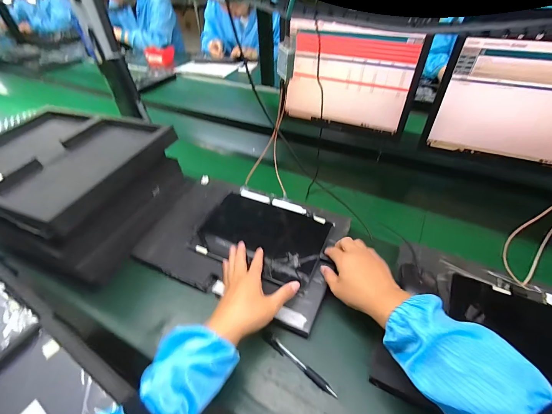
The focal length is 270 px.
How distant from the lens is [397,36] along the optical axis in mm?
595

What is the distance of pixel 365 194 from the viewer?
2.125 ft

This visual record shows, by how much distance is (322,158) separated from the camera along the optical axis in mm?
863

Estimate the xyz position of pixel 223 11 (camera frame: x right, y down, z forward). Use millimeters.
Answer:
(-273, -1024, 1429)

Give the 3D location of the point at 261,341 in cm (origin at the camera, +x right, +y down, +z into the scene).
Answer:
(-2.4, 21.8, 44.2)

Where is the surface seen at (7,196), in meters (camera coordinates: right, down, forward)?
(-0.479, -0.018, 0.486)

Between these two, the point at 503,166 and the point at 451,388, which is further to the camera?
the point at 503,166

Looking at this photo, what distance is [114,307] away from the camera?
0.502m

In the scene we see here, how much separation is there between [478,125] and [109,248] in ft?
2.697

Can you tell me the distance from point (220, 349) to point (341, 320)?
22.1 centimetres

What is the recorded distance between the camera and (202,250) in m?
0.534

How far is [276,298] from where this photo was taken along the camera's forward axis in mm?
415

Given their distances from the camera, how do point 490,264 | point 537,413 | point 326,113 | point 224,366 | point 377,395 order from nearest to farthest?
point 537,413
point 224,366
point 377,395
point 490,264
point 326,113

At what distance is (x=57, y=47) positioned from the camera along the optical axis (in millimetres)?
1753

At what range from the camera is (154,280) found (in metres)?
0.519

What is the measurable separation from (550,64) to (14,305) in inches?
44.79

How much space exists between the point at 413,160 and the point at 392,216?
0.225 metres

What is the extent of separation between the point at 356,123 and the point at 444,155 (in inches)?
9.59

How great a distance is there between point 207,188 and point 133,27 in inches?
61.28

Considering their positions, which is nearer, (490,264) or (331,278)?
(331,278)

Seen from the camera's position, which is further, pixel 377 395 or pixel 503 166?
pixel 503 166

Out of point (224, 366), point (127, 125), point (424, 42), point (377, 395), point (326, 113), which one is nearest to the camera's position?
point (224, 366)

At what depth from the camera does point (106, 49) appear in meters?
0.549
